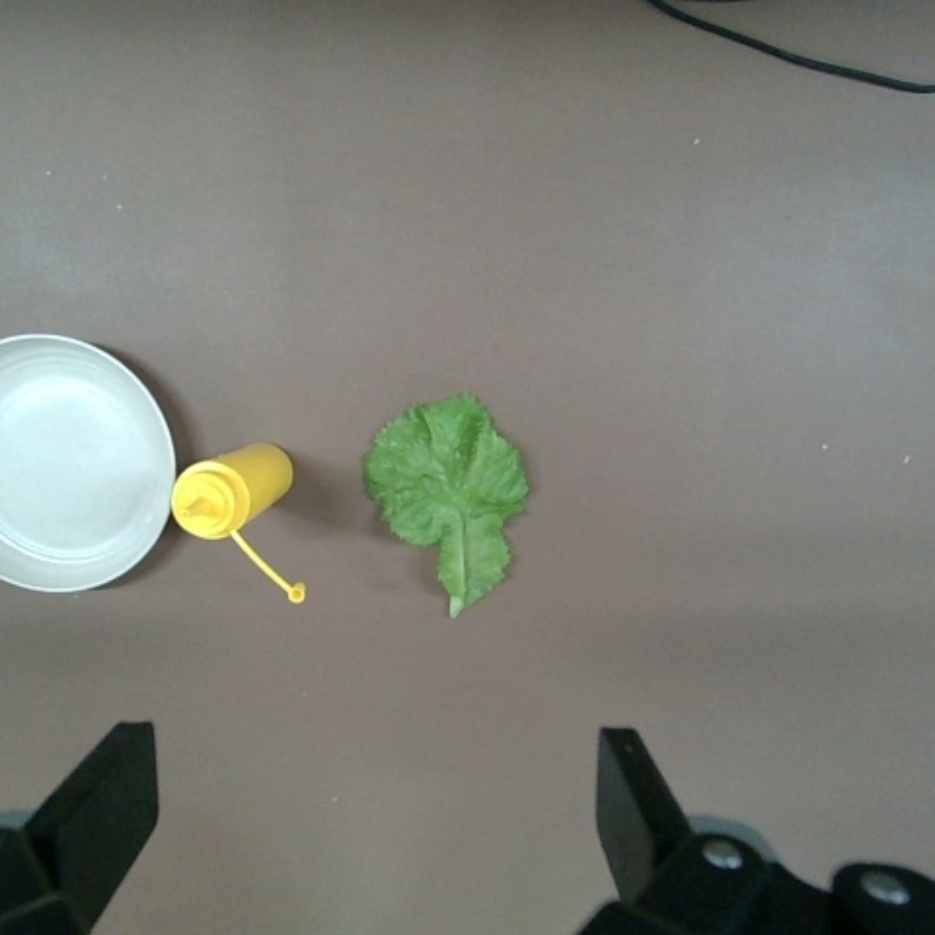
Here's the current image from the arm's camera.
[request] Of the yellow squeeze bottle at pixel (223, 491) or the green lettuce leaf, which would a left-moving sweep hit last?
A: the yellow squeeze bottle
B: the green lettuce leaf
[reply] A: the yellow squeeze bottle
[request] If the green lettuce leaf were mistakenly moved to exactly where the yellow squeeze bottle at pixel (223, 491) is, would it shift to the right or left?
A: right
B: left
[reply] B: left
